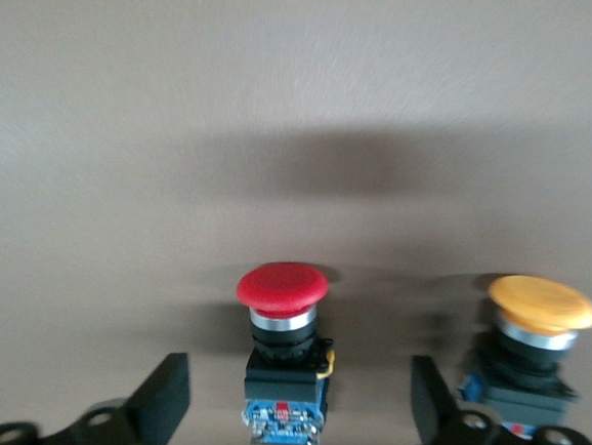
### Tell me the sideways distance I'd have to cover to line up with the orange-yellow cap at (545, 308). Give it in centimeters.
Right 9.5cm.

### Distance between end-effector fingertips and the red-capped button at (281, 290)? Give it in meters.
0.033m.

